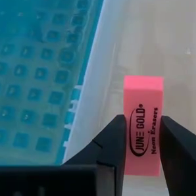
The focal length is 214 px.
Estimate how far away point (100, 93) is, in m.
0.16
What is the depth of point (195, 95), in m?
0.15
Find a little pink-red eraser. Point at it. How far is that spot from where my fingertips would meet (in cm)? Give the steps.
Where the fingertips would meet: pixel (144, 127), depth ≈ 11.0 cm
Little pink-red eraser: pixel (143, 126), depth ≈ 10.1 cm
Ahead = object depth − fingertip depth = 10.1 − 11.0 = -0.9 cm
Right of the fingertips ≈ -0.1 cm
Down from the fingertips ≈ -0.2 cm
Distance = √(ahead² + right² + down²) = √((-0.9)² + (-0.1)² + (-0.2)²) = 0.9 cm
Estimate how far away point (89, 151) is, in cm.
6.8
